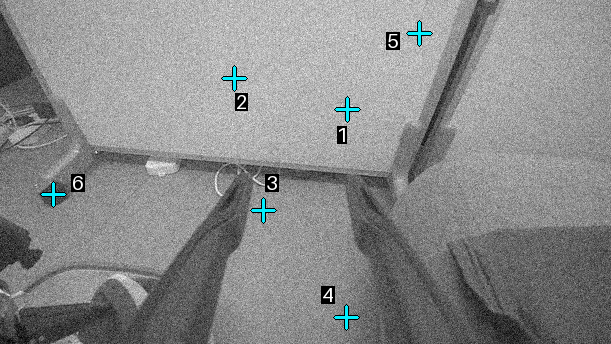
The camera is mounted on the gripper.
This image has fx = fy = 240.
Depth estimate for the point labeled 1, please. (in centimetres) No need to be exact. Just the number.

56

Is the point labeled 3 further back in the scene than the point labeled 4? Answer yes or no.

Yes.

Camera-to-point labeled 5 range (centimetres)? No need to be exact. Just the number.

44

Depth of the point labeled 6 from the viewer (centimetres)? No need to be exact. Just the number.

61

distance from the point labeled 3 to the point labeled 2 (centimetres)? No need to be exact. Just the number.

34

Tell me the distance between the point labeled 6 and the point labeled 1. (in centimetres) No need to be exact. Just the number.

81

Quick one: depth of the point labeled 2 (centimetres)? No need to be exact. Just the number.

53

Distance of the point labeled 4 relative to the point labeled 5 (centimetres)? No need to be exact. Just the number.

56

